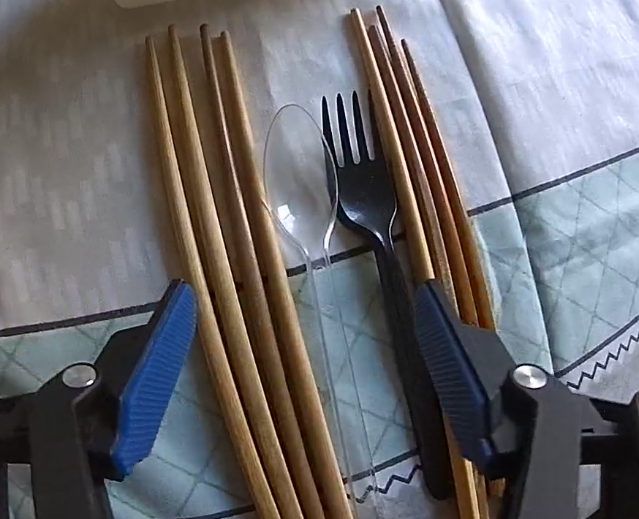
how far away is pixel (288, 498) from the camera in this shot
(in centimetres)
15.1cm.
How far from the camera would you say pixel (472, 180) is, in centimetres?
18.4cm.
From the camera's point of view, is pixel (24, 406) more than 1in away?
Yes.
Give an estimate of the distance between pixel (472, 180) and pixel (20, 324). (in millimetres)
192mm.
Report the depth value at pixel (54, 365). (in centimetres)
14.3cm.
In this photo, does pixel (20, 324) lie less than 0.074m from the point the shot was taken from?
No.
